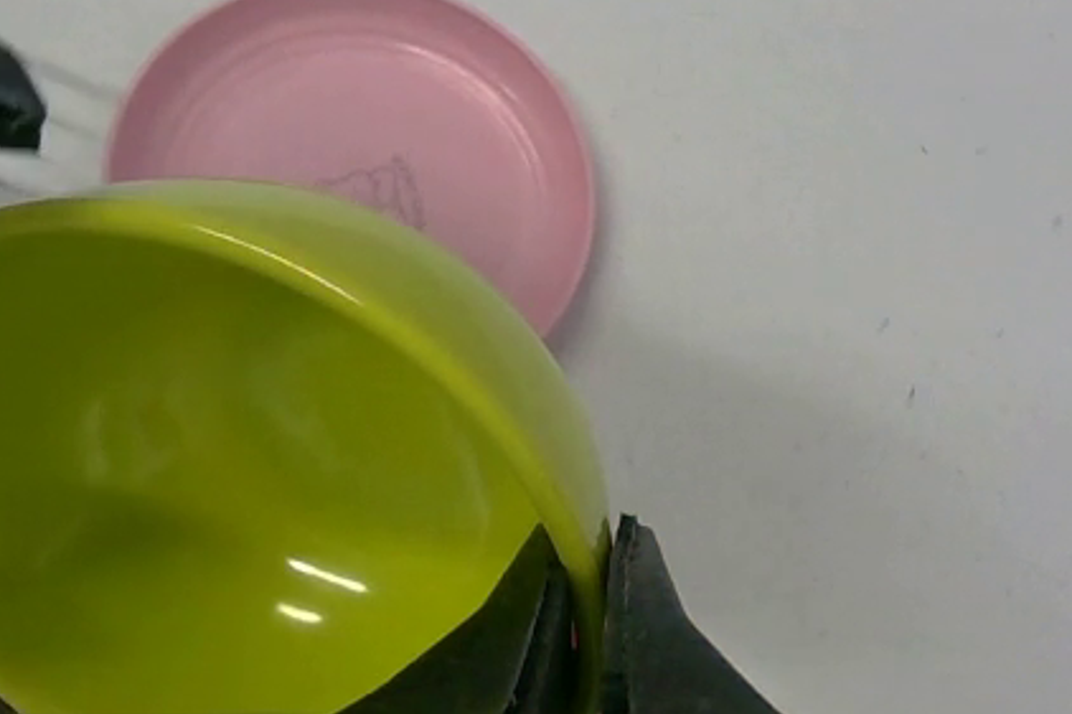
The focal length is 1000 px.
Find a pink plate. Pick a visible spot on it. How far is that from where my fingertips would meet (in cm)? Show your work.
Where the fingertips would meet: at (593, 548), depth: about 14.9 cm
Pink plate: at (374, 92), depth: about 45.0 cm
Ahead = object depth - fingertip depth = 45.0 - 14.9 = 30.1 cm
Right of the fingertips: about -11.0 cm
Down from the fingertips: about -16.8 cm
Distance = sqrt(ahead^2 + right^2 + down^2) = sqrt(30.1^2 + (-11.0)^2 + (-16.8)^2) = 36.2 cm
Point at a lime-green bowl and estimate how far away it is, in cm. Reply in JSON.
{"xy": [245, 440], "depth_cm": 18.3}
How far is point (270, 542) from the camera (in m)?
0.189
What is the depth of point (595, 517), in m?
0.133
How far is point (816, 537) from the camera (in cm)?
45.6
